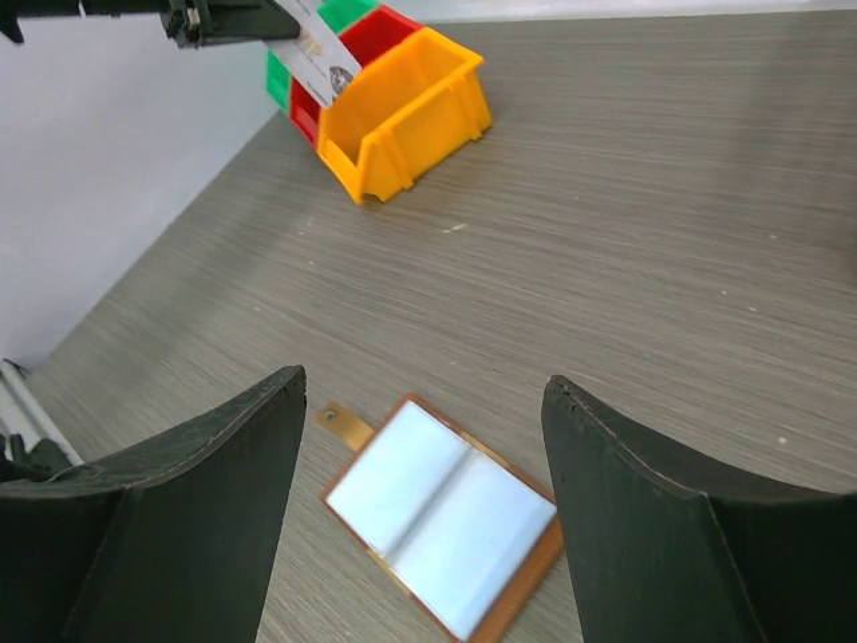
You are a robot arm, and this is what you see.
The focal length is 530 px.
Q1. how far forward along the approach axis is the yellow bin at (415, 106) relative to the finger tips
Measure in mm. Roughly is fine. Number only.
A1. 388

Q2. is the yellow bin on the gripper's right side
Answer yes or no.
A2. no

